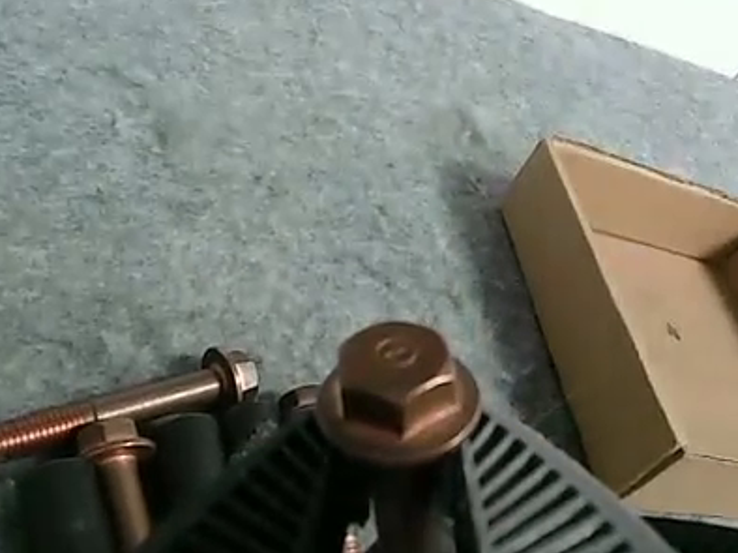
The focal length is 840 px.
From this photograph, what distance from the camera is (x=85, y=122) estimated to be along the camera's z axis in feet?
0.986

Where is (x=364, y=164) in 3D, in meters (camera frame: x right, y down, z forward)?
(-0.002, -0.047, 0.357)

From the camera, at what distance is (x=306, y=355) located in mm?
276

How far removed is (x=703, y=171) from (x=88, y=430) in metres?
0.408

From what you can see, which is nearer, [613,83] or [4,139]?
[4,139]

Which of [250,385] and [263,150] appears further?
[263,150]

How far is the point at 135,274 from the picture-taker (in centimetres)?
26.7

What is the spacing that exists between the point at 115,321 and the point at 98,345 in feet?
0.033

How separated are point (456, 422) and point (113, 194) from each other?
0.204 m

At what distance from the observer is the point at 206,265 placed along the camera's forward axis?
0.283 metres

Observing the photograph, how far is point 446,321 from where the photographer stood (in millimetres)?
316

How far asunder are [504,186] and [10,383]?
24.1 centimetres

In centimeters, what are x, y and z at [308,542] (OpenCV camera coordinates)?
(-0.7, 3.1, 9.9)

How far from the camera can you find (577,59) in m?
0.525

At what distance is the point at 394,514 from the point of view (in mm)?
112

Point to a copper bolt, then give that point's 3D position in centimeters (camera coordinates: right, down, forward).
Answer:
(398, 390), at (0.4, 1.5, 10.8)

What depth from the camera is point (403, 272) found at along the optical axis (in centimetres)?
32.3
